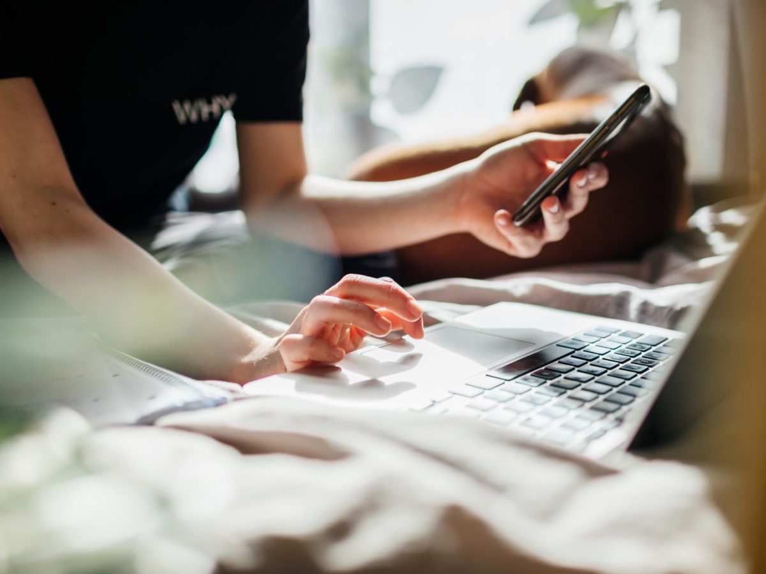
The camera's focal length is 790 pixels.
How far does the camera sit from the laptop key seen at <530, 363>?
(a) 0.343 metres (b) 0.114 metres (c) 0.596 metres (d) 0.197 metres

(c)

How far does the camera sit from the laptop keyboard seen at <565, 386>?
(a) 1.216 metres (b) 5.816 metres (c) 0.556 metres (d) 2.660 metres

(c)

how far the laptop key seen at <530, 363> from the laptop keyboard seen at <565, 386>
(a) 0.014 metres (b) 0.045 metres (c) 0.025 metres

(b)

